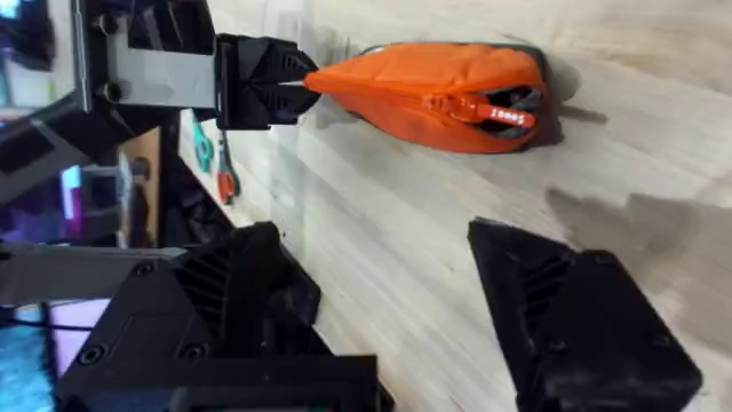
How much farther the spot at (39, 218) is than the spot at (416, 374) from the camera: 124.4 centimetres.
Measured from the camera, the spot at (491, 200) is 36.1 centimetres away.
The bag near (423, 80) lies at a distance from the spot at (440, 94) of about 2.3 centimetres.
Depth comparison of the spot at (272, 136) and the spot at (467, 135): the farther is the spot at (272, 136).
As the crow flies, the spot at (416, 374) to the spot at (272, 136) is 40.5 centimetres.
